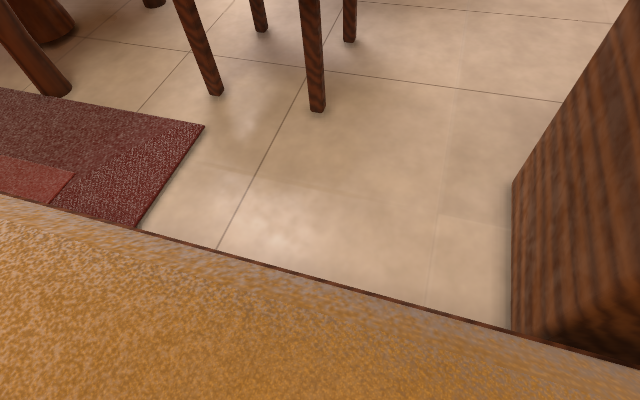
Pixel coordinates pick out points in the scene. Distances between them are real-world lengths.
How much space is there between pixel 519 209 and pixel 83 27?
6.564 feet

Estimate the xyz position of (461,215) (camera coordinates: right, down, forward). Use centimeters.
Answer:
(38.5, 4.2, 94.6)

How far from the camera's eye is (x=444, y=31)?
1455 mm

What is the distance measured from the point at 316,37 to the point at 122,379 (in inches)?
36.81

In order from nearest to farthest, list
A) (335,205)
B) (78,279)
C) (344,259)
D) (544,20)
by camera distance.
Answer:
(78,279), (344,259), (335,205), (544,20)

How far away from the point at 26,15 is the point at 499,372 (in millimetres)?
2059

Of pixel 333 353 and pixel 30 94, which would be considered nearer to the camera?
pixel 333 353

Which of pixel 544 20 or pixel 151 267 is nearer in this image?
pixel 151 267

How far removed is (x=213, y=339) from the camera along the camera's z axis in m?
0.297

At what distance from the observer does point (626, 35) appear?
1.818ft

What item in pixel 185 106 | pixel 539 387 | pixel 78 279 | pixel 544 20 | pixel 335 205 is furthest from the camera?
pixel 544 20

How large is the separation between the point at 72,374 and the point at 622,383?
45.6 centimetres

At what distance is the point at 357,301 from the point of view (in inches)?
13.85

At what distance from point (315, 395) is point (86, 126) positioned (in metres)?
1.326

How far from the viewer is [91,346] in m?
0.297

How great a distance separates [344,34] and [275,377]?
1411mm

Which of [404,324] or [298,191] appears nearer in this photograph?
[404,324]

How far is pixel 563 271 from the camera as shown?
1.926 feet

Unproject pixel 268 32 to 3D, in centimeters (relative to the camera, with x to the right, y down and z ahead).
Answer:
(-22.7, -74.0, 153.5)

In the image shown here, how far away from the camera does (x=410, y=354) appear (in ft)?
0.952

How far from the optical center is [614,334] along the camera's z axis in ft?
1.738

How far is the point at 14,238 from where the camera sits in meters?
0.379

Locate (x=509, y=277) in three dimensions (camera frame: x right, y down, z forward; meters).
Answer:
(0.458, 0.187, 0.840)
